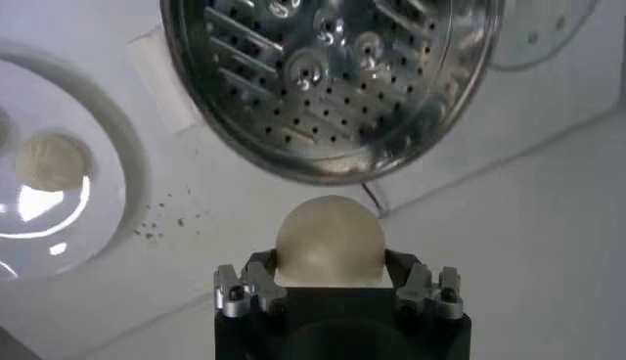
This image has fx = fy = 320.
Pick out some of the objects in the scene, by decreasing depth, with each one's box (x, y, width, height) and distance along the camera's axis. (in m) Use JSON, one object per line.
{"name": "white plate", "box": [493, 0, 105, 70], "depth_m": 0.542}
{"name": "white plate", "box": [0, 61, 126, 219], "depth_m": 0.483}

